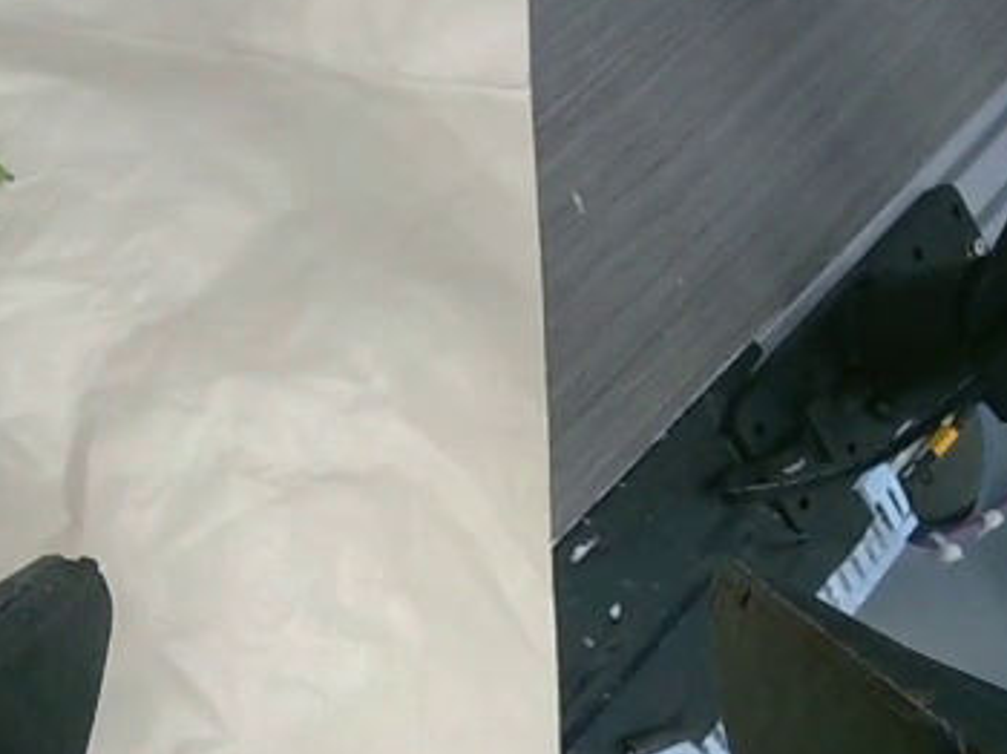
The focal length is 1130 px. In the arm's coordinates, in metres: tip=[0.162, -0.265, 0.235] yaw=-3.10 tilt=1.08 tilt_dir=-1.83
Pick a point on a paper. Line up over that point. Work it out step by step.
Paper: at (228, 361)
Going straight down, the gripper lands at: (62, 586)
Gap right in the image ≈ 0.050 m
Gap up in the image ≈ 0.073 m
Image right, in the arm's axes = (cos(yaw), sin(yaw)) = (cos(-3.10), sin(-3.10)) = (-0.999, -0.042)
Image up, in the arm's axes = (-sin(yaw), cos(yaw)) = (0.042, -0.999)
Move = gap right · image right + gap up · image up = 0.050 · (-0.999, -0.042) + 0.073 · (0.042, -0.999) = (-0.047, -0.075) m
Goal = tip + move = (0.162, -0.265) + (-0.047, -0.075) = (0.115, -0.340) m
Length of the move = √((-0.047)² + (-0.075)²) = 0.089 m
Lined up before the move (within 0.02 m)? 0.089 ≥ 0.02, so no
